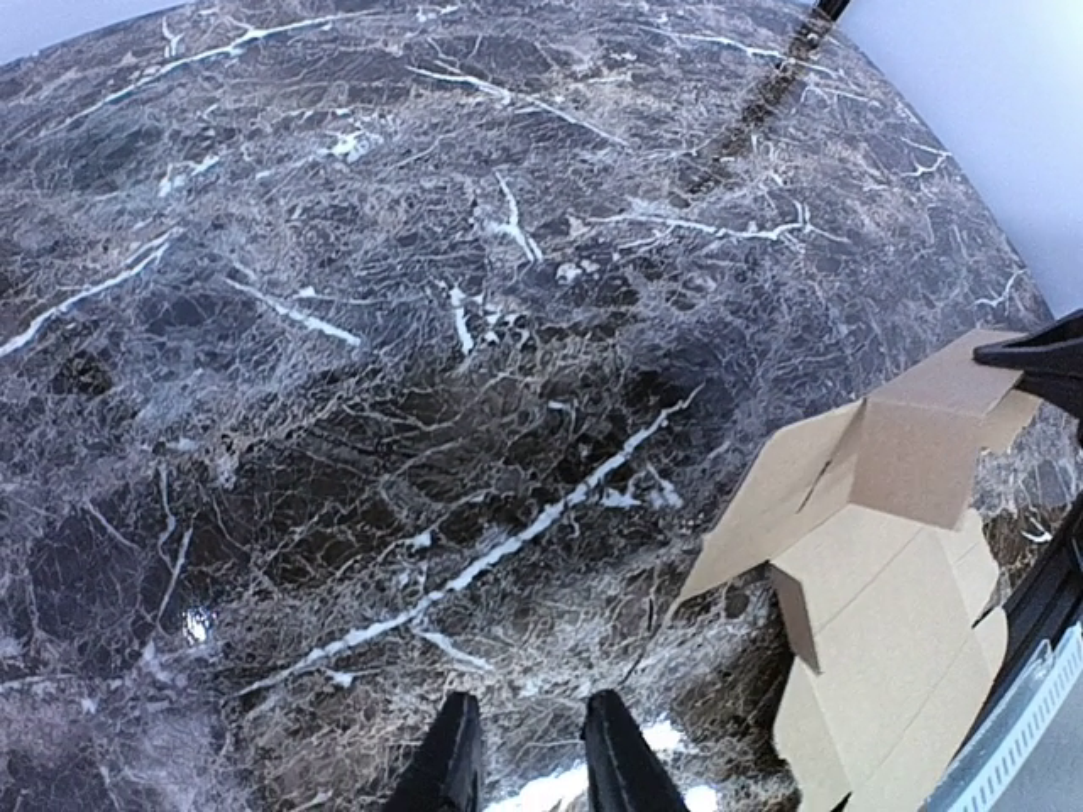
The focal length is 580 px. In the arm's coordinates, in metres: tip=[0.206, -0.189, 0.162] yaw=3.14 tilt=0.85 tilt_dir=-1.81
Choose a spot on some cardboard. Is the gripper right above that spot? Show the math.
Cardboard: at (880, 559)
Where the gripper would land: (449, 671)
Gap right in the picture ≈ 0.250 m
Gap up in the picture ≈ 0.043 m
Picture right, in the arm's axes = (cos(yaw), sin(yaw)) = (cos(3.14), sin(3.14)) = (-1.000, 0.002)
Picture up, in the arm's axes = (-sin(yaw), cos(yaw)) = (-0.002, -1.000)
Move = gap right · picture right + gap up · picture up = 0.250 · (-1.000, 0.002) + 0.043 · (-0.002, -1.000) = (-0.250, -0.042) m
Target = tip + move = (0.206, -0.189) + (-0.250, -0.042) = (-0.044, -0.231) m
Length of the move = √((-0.250)² + (-0.042)²) = 0.254 m
Lined up (within 0.02 m)? 0.254 ≥ 0.02, so no
